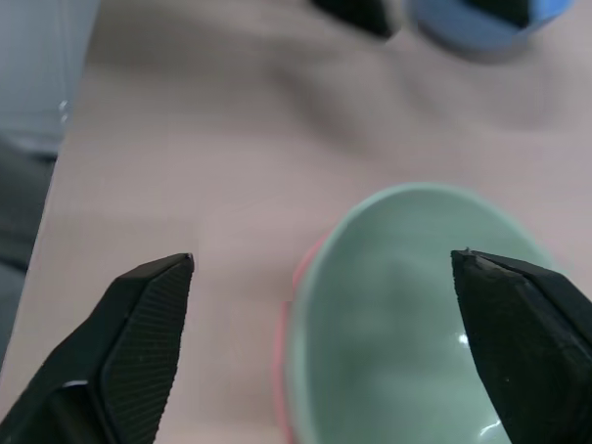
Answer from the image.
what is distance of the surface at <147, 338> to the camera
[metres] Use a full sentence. The surface at <147, 338> lies at roughly 0.070 m from the camera.
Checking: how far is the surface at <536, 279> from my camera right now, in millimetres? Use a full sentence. The surface at <536, 279> is at a depth of 73 mm.
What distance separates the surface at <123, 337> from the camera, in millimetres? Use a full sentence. The camera sees the surface at <123, 337> at a depth of 61 mm.
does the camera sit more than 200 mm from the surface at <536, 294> no
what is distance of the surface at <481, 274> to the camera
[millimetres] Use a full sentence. The depth of the surface at <481, 274> is 86 mm.
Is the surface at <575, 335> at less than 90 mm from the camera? yes
